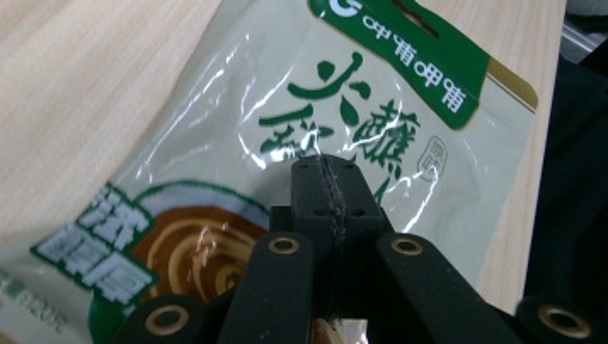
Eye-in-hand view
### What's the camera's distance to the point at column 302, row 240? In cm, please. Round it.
About 7 cm

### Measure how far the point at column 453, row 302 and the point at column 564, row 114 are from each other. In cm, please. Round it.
About 26 cm

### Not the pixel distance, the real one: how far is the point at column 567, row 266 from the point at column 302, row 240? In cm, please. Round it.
About 19 cm

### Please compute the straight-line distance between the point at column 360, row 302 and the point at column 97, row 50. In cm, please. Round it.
About 11 cm

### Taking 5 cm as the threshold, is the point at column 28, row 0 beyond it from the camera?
Yes

